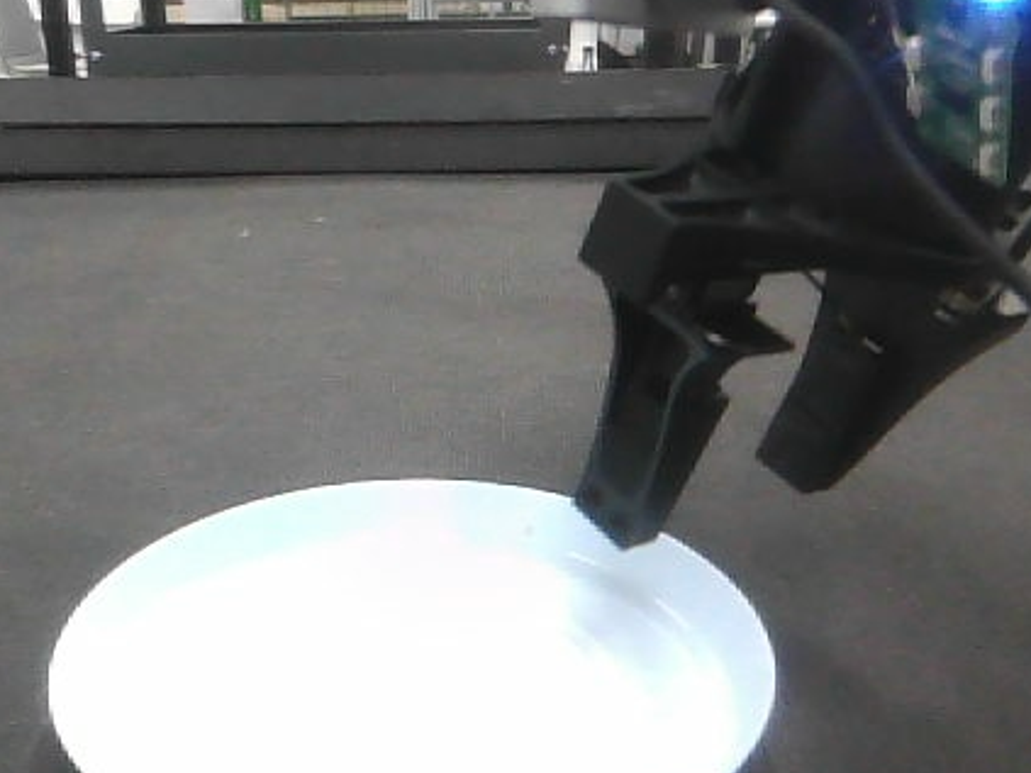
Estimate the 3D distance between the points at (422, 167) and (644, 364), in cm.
77.3
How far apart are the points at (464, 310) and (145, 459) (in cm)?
24.5
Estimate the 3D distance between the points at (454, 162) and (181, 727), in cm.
78.4
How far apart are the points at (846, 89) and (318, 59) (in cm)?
162.0
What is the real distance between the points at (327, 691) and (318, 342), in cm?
32.2
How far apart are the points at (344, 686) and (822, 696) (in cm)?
12.9
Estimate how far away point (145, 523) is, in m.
0.423
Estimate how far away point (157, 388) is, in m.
0.548
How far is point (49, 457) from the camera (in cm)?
47.6
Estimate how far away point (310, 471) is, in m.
0.462
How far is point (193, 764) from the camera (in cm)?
29.3
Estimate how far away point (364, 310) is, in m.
0.659
